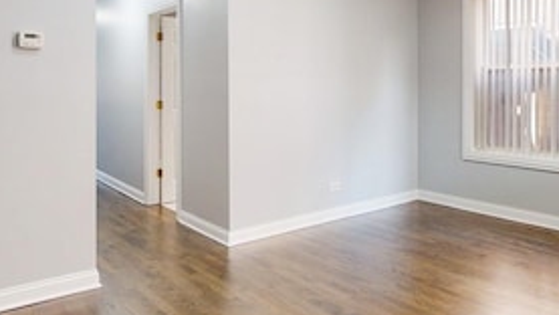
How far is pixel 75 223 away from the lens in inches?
135

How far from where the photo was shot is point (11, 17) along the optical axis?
10.1 feet

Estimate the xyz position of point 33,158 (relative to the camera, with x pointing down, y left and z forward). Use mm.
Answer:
(-18, 1405, 3247)

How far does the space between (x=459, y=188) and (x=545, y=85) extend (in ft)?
4.45

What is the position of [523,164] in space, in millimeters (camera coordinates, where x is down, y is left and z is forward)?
(58, -2206, 4587)

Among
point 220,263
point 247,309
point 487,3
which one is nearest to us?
point 247,309

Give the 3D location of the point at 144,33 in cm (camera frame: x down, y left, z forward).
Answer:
(-133, 141, 562)

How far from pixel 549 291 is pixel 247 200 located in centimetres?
229

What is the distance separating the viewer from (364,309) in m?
3.03

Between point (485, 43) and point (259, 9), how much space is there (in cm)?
227

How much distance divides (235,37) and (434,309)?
8.08 ft

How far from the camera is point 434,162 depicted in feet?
17.9

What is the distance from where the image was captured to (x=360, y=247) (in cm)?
411

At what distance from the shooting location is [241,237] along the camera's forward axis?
4331mm

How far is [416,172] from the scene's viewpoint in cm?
564

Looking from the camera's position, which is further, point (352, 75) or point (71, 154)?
point (352, 75)

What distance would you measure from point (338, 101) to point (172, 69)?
1.92 m

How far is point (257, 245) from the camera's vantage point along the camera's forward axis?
14.0 feet

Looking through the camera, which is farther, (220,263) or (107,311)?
(220,263)

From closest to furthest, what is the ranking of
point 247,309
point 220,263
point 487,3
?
point 247,309 → point 220,263 → point 487,3

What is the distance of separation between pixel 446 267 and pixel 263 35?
227 cm

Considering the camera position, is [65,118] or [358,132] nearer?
[65,118]

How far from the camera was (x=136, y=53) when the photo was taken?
5.86m
